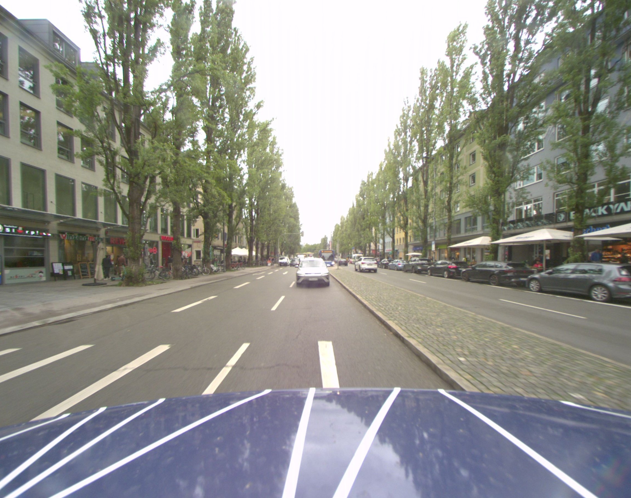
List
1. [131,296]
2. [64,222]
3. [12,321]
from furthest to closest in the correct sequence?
[64,222]
[131,296]
[12,321]

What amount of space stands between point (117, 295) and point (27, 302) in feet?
9.10

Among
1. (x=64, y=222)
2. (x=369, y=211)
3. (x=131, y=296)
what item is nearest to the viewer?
(x=131, y=296)

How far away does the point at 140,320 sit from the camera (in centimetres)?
700

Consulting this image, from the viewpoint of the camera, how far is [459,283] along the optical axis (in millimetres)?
15701

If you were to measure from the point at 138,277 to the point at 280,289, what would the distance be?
8.72 metres

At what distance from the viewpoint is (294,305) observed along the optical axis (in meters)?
8.77

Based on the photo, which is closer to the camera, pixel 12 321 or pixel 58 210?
pixel 12 321

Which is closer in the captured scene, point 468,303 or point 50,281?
point 468,303

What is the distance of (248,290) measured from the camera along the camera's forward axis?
13.2 meters

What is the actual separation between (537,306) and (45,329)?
1467cm

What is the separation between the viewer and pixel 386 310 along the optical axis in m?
6.99

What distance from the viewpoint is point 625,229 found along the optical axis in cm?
1255

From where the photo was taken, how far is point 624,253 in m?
19.5

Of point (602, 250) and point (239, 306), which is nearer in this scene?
point (239, 306)

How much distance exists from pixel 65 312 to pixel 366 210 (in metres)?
66.0

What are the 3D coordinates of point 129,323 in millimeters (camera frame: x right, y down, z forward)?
(-5055, 2043, 6671)

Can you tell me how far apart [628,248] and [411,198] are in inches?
794

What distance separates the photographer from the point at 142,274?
588 inches

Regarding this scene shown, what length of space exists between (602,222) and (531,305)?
56.7 ft

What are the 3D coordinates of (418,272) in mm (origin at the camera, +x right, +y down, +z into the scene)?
(10366, 2460, 25292)

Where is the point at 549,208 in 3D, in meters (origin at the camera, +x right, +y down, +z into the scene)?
(21.14, -3.57, 23.12)

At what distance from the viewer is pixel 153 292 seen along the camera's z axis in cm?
1248
